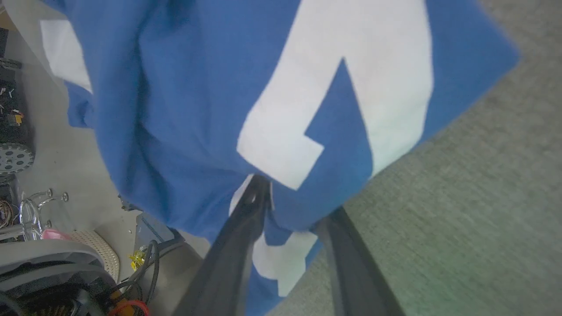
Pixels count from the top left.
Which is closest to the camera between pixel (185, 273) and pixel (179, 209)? That would be pixel (179, 209).
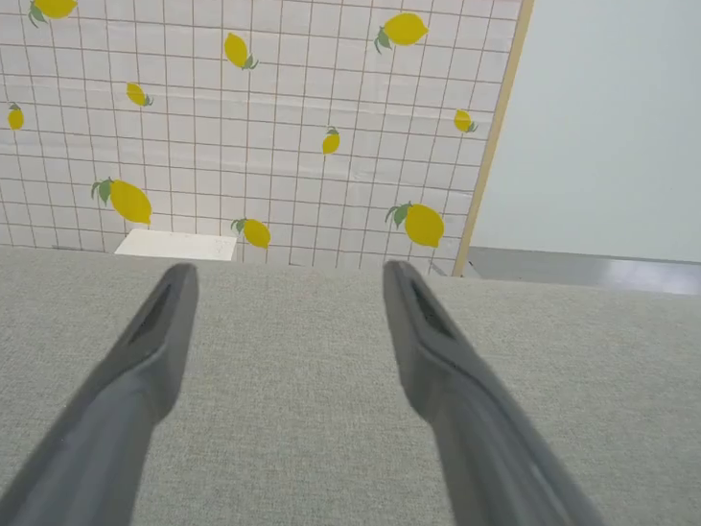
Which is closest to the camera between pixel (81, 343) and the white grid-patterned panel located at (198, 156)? That would be pixel (81, 343).
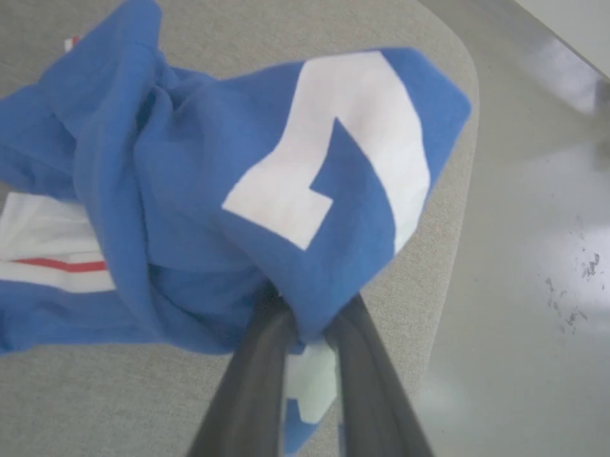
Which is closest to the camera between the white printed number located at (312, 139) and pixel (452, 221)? That would be the white printed number located at (312, 139).
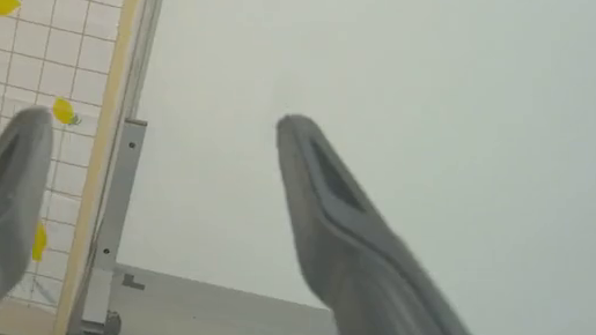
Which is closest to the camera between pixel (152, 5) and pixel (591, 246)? That would be pixel (152, 5).
